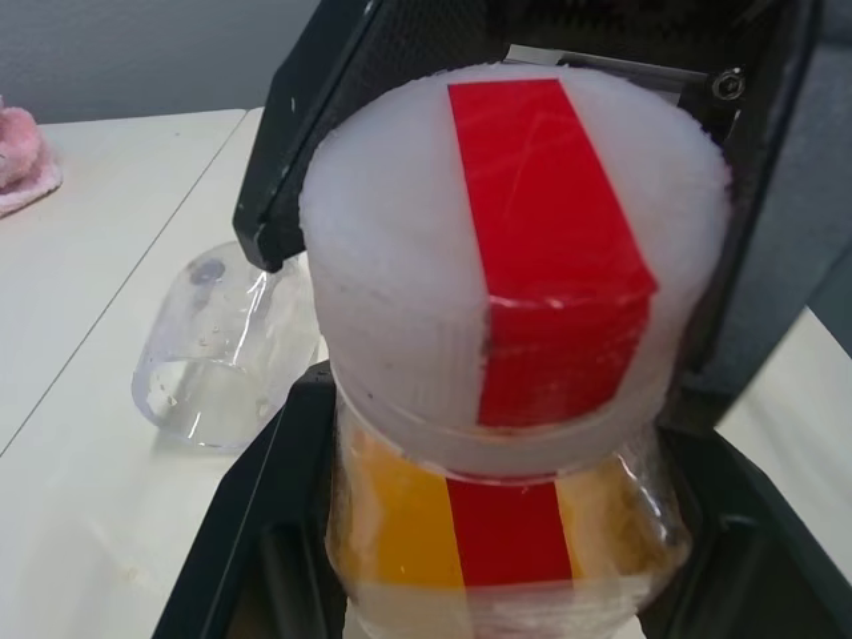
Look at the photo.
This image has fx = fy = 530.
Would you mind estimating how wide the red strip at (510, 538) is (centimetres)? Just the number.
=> 1.2
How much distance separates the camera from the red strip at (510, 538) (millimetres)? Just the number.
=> 59
